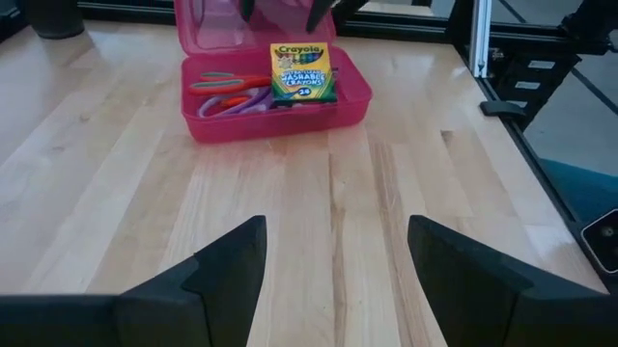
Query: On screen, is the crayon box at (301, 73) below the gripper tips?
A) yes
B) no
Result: B) no
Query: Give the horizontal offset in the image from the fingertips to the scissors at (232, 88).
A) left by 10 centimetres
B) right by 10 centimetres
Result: A) left by 10 centimetres
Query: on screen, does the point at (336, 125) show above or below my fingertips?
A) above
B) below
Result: A) above
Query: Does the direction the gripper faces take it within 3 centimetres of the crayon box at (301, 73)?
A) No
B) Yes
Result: A) No
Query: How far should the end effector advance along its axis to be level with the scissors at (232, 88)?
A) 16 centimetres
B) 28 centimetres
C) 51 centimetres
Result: B) 28 centimetres
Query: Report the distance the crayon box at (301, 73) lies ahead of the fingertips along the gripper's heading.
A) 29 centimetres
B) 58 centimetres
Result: A) 29 centimetres
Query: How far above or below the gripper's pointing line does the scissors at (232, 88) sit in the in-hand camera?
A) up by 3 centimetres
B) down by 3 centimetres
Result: A) up by 3 centimetres
